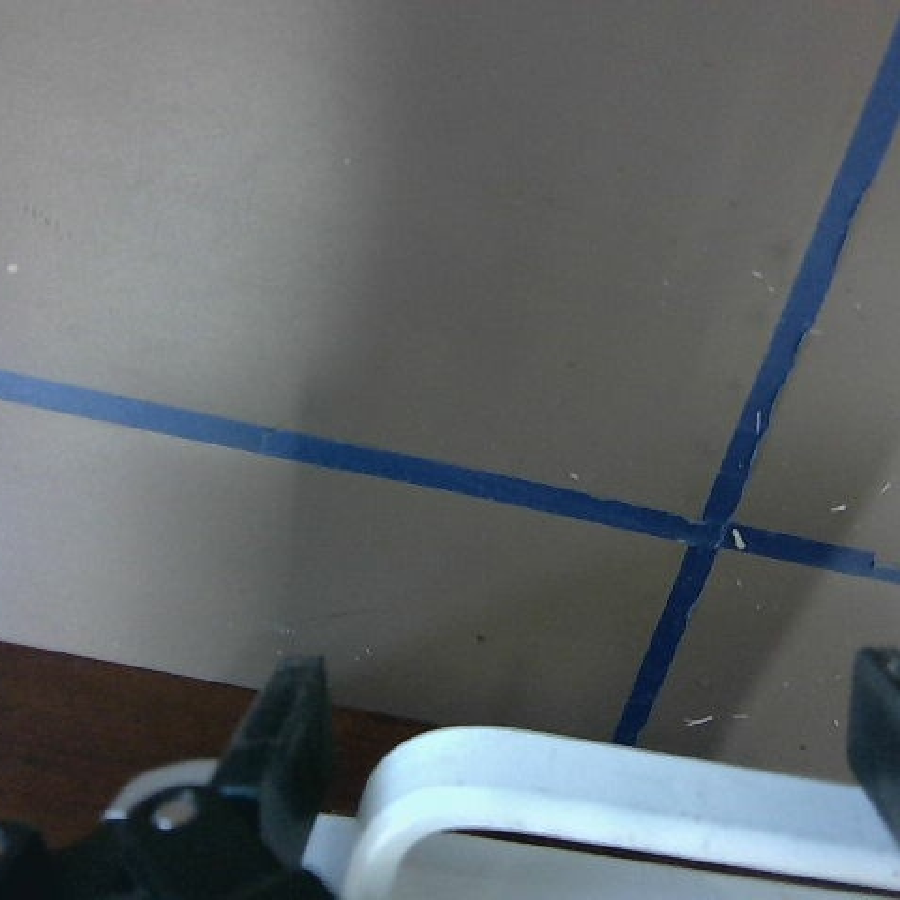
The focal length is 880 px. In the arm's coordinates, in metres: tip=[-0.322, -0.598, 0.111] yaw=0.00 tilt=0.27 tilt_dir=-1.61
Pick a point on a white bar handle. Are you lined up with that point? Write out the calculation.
White bar handle: at (662, 797)
Going straight down, the gripper lands at: (589, 660)
Error right in the picture ≈ 0.010 m
Error up in the picture ≈ 0.002 m
Picture right, in the arm's axes = (cos(yaw), sin(yaw)) = (cos(0.00), sin(0.00)) = (1.000, 0.000)
Picture up, in the arm's axes = (-sin(yaw), cos(yaw)) = (0.000, 1.000)
Move = error right × picture right + error up × picture up = 0.010 × (1.000, 0.000) + 0.002 × (0.000, 1.000) = (0.010, 0.002) m
New position = tip + move = (-0.322, -0.598) + (0.010, 0.002) = (-0.312, -0.596) m
Distance to move = √(0.010² + 0.002²) = 0.010 m
Lined up (within 0.02 m)? 0.010 < 0.02, so yes
